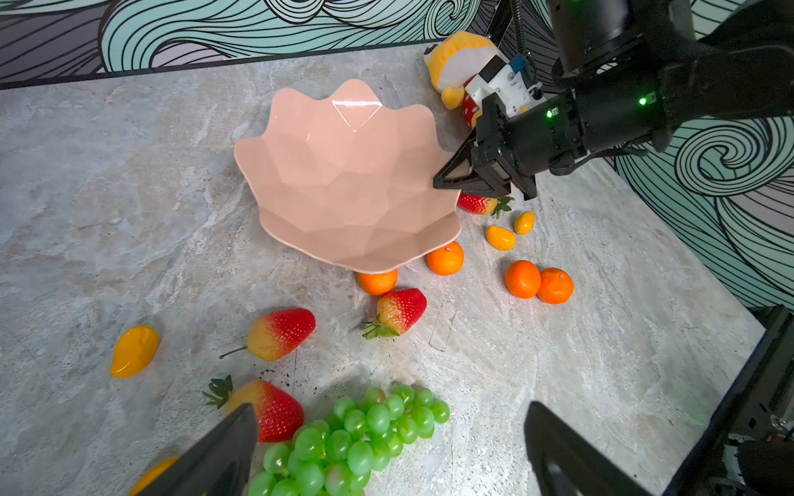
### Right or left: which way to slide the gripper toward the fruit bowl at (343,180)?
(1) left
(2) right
(1) left

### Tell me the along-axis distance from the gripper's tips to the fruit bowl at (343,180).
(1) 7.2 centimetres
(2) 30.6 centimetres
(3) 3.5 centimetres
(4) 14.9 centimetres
(2) 30.6 centimetres

